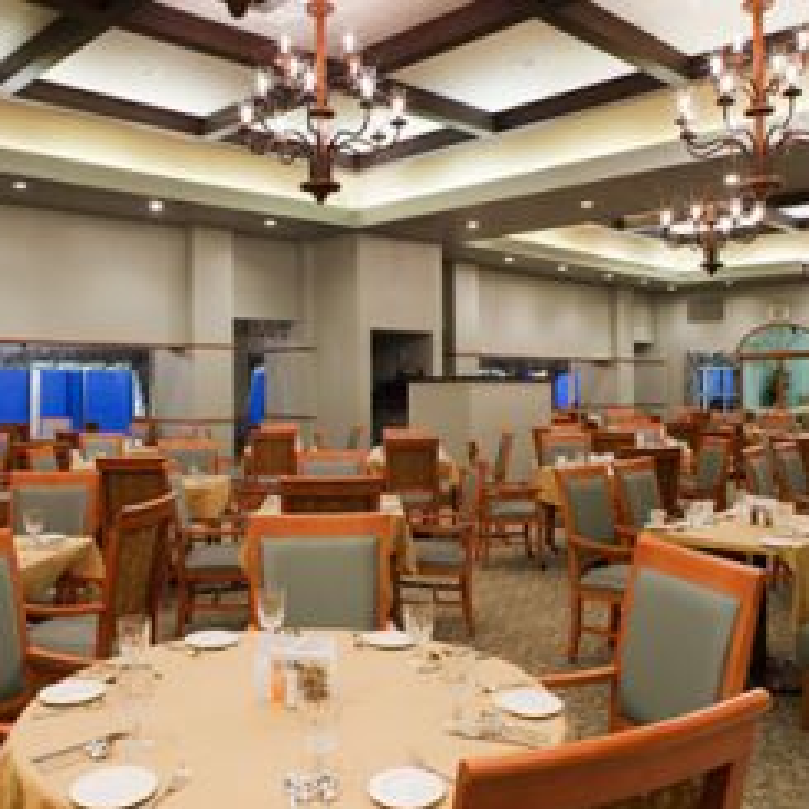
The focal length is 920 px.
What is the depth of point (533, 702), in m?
1.96
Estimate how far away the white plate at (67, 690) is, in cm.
202.9
